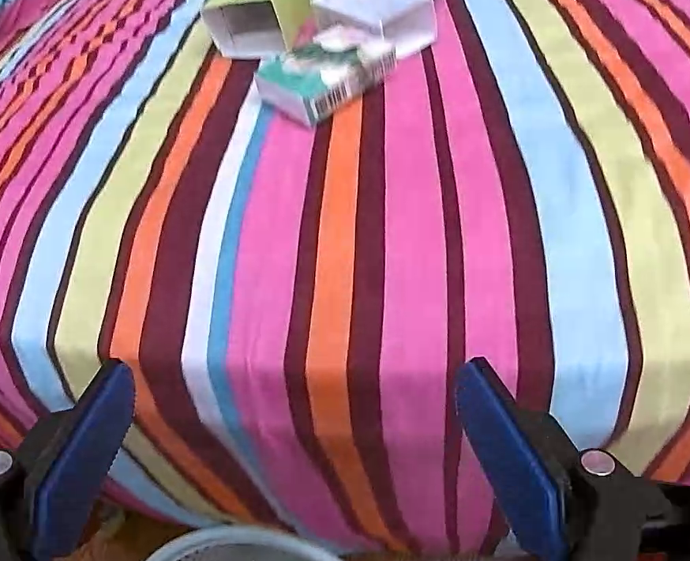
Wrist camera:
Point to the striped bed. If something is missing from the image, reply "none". (x=369, y=229)
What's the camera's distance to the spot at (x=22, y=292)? About 235 mm.
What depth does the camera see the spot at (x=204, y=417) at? About 211 mm.
